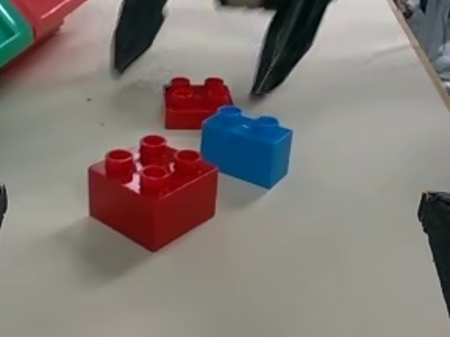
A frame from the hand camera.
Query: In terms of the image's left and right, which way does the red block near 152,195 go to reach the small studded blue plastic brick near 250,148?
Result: right
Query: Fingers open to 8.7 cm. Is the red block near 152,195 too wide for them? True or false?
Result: False
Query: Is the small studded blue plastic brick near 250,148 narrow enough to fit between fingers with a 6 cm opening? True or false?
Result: True
